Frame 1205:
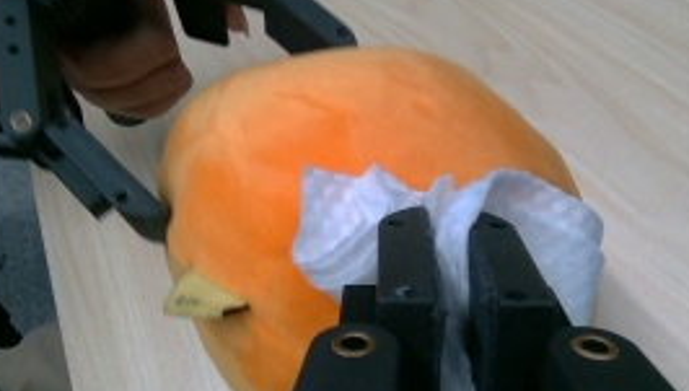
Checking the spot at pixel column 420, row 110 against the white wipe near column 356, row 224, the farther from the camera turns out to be the spot at pixel column 420, row 110.
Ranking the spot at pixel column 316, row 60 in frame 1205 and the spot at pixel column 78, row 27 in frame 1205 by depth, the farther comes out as the spot at pixel column 78, row 27 in frame 1205.
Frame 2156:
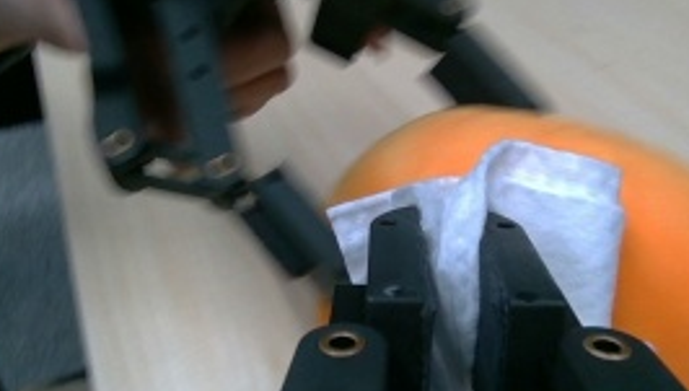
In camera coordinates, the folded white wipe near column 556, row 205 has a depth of 0.101 meters.
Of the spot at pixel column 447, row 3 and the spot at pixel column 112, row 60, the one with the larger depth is the spot at pixel column 447, row 3.
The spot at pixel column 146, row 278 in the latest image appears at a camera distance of 0.270 meters.
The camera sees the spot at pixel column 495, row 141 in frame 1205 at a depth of 0.136 meters.
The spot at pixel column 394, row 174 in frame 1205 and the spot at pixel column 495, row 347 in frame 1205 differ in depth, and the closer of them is the spot at pixel column 495, row 347 in frame 1205.
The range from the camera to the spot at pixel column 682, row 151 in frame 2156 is 0.286 meters.
